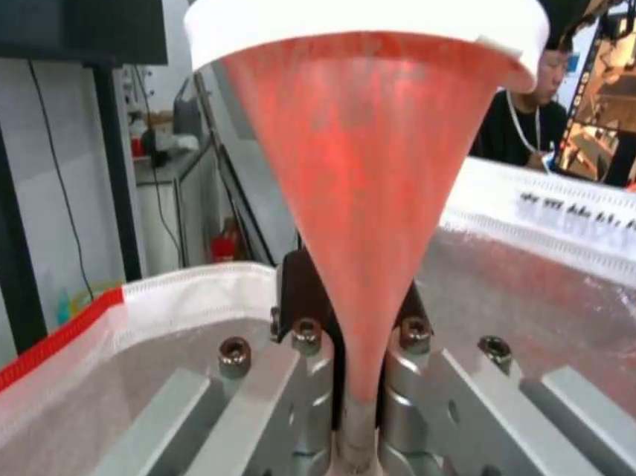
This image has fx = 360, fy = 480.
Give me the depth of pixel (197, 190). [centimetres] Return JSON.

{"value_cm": 214.1}

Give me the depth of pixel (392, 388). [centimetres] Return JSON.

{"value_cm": 9.9}

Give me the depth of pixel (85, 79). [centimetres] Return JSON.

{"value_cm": 104.5}

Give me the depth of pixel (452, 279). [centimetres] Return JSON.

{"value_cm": 24.4}

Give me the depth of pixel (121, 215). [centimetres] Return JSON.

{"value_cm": 119.7}

